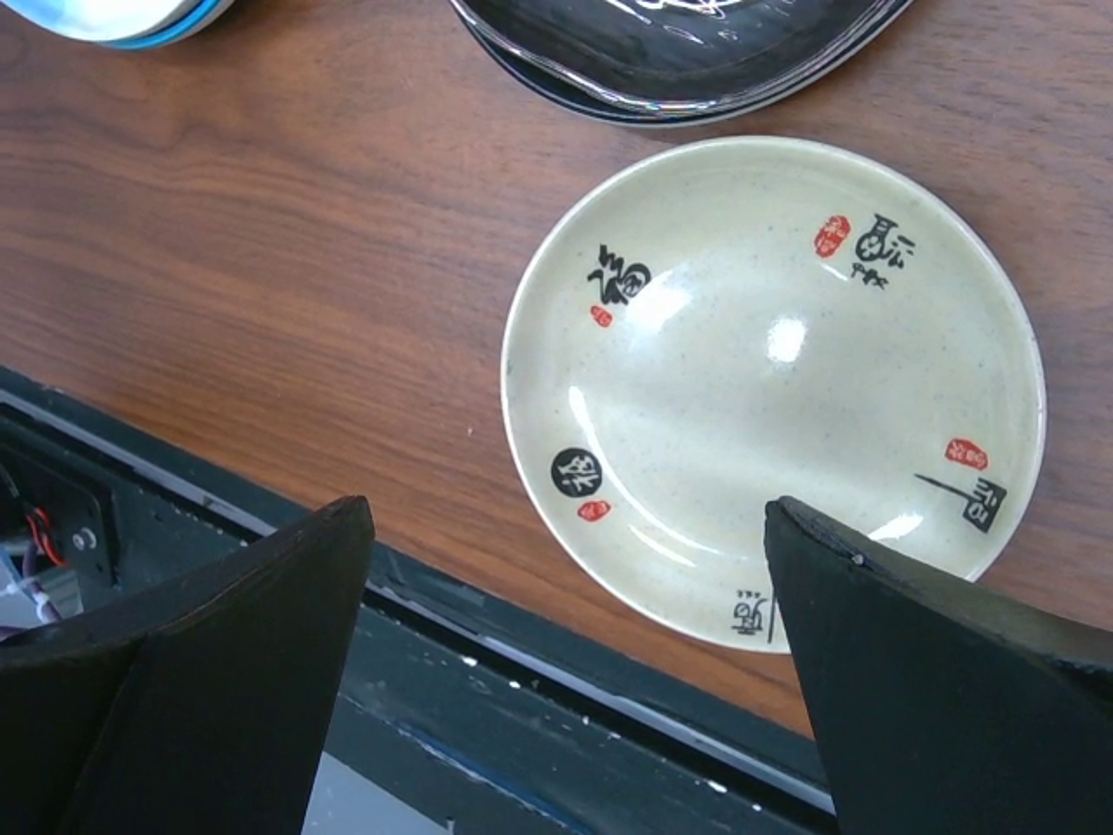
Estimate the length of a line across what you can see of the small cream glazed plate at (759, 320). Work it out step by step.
Actual size ≈ 14.9 cm
Opposite edges: (524, 480), (1012, 290)
Size in the image = sqrt((1012 - 524)^2 + (480 - 290)^2) = 524 px
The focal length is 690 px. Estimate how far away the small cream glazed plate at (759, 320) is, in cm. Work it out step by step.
Depth = focal length * actual size / size in the image = 690 * 14.9 / 524 = 19.6 cm
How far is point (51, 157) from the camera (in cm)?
32.9
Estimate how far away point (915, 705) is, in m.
0.084
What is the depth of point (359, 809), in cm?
37.8
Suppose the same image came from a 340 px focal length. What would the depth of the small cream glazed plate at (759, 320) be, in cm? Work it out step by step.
Depth = focal length * actual size / size in the image = 340 * 14.9 / 524 = 9.7 cm
